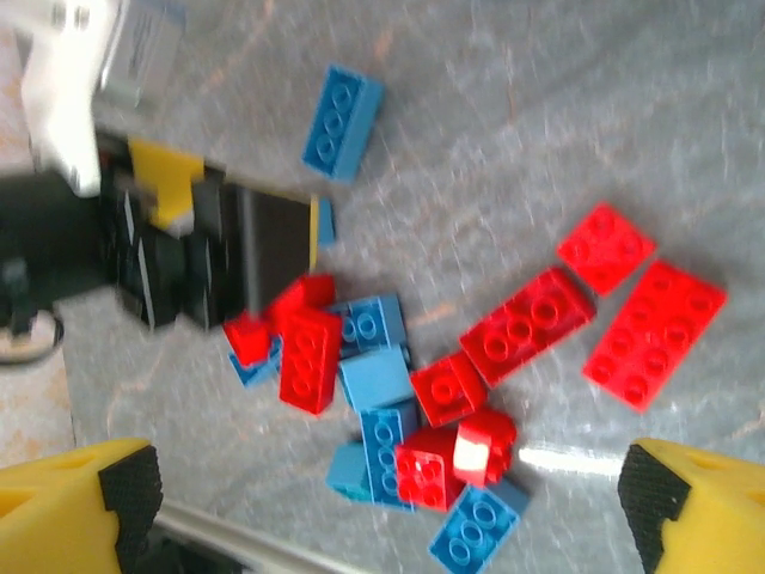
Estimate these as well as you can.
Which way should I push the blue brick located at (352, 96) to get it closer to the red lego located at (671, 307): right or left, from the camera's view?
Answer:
Right
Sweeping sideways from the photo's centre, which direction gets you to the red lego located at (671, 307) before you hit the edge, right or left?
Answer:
Right
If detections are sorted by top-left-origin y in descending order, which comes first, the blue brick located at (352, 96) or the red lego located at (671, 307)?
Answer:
The red lego
